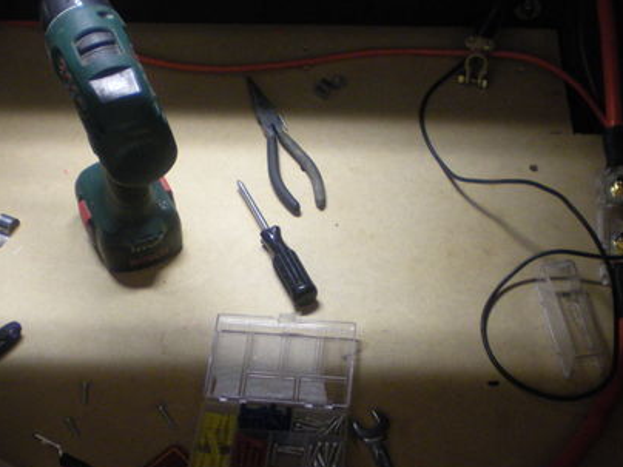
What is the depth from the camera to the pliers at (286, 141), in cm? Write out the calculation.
Opposite edges: (252, 78), (319, 210)
Real size parallel to the image plane ≈ 14.4 cm
Size in the image = √((319 - 252)² + (210 - 78)²) = 148 px
Focal length ≈ 1080 px
Distance = focal length × real size / size in the image = 1080 × 14.4 / 148 = 105.1 cm
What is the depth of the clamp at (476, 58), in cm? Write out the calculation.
Opposite edges: (482, 36), (472, 86)
Real size parallel to the image plane ≈ 5.3 cm
Size in the image = √((482 - 472)² + (86 - 36)²) = 51 px
Distance = focal length × real size / size in the image = 1080 × 5.3 / 51 = 112.2 cm
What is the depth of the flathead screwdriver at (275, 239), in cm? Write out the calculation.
Opposite edges: (237, 181), (313, 309)
Real size parallel to the image plane ≈ 13.3 cm
Size in the image = √((313 - 237)² + (309 - 181)²) = 149 px
Distance = focal length × real size / size in the image = 1080 × 13.3 / 149 = 96.4 cm
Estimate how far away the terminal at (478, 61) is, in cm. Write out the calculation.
Opposite edges: (482, 35), (471, 85)
Real size parallel to the image plane ≈ 5.3 cm
Size in the image = √((482 - 471)² + (85 - 35)²) = 51 px
Distance = focal length × real size / size in the image = 1080 × 5.3 / 51 = 112.2 cm
